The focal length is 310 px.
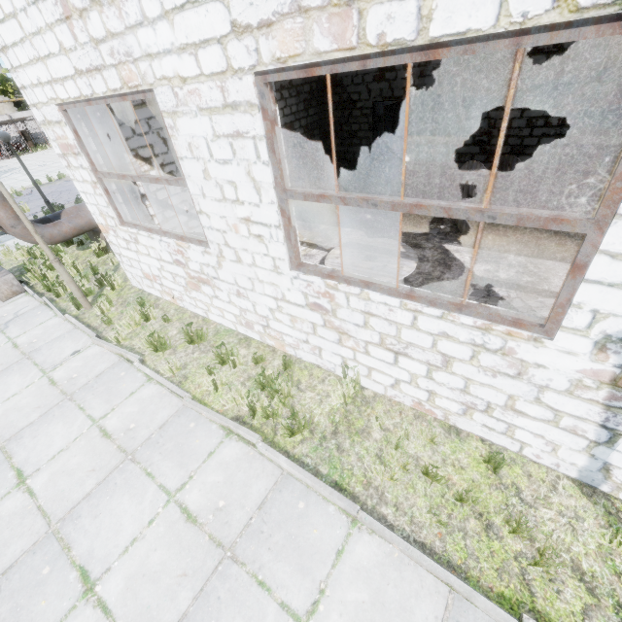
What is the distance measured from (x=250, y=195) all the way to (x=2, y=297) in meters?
8.70

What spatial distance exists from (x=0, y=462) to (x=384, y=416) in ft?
18.2

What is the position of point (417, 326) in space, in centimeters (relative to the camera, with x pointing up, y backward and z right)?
(-17, -345, 118)

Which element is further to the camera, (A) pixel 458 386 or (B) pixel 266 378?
(B) pixel 266 378

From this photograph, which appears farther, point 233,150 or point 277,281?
point 277,281

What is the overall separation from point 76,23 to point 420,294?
5208mm

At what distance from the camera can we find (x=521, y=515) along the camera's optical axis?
3043 millimetres

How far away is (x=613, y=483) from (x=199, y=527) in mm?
4410

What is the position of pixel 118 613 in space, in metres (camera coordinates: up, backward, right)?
(-2.94, -3.02, -1.87)

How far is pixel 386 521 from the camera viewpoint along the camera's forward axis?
3.33 metres

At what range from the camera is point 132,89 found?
387 centimetres

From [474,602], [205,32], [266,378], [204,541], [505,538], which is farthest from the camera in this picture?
[266,378]

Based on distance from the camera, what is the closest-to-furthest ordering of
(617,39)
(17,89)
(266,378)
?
(266,378) → (617,39) → (17,89)

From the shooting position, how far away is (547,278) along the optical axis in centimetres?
555

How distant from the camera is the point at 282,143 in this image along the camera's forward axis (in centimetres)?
341

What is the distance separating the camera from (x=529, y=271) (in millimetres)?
5777

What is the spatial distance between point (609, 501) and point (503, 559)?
1.34 meters

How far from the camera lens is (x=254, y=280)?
4.76m

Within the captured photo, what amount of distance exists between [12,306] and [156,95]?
25.2 ft

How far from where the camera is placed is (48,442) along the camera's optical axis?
4645 mm

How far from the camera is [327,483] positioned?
146 inches

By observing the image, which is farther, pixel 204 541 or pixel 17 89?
pixel 17 89

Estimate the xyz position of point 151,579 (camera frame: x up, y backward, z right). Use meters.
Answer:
(-2.76, -3.19, -1.64)
